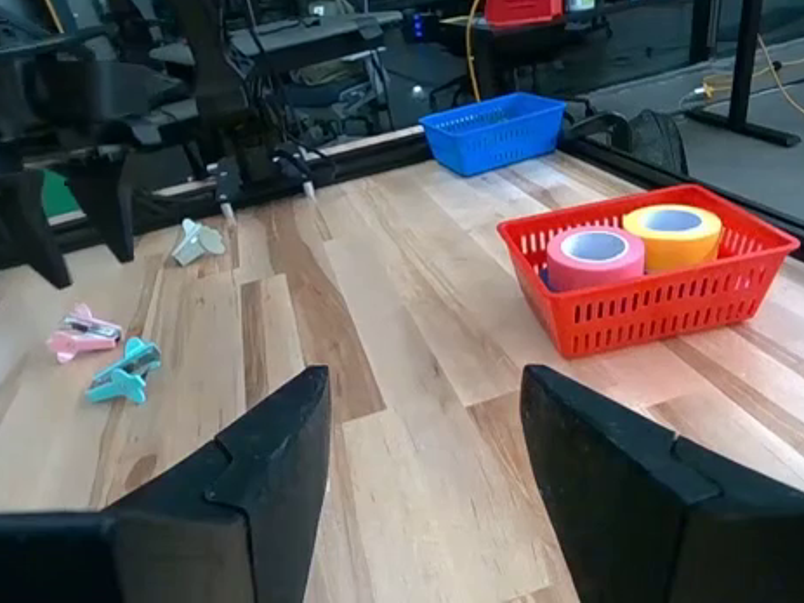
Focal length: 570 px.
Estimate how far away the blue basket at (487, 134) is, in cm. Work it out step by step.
Actual span ≈ 16.0 cm
Edge pixels: (432, 150), (561, 116)
Apparent span = √((561 − 432)² + (150 − 116)²) = 133 px
Distance = focal length × actual span ÷ apparent span = 570 × 16.0 ÷ 133 = 68.6 cm
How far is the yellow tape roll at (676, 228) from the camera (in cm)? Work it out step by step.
Actual span ≈ 4.9 cm
Edge pixels: (644, 241), (721, 225)
Apparent span = √((721 − 644)² + (241 − 225)²) = 79 px
Distance = focal length × actual span ÷ apparent span = 570 × 4.9 ÷ 79 = 35.4 cm
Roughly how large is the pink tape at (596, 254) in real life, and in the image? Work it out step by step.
Actual span ≈ 5.6 cm
Edge pixels: (547, 259), (643, 259)
Apparent span = 643 − 547 = 96 px
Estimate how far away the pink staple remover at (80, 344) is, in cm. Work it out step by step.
Actual span ≈ 4.4 cm
Edge pixels: (66, 362), (99, 320)
Apparent span = √((99 − 66)² + (362 − 320)²) = 53 px
Distance = focal length × actual span ÷ apparent span = 570 × 4.4 ÷ 53 = 47.3 cm
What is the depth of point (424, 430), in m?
0.329
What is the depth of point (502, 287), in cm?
45.0
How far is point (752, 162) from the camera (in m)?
2.664
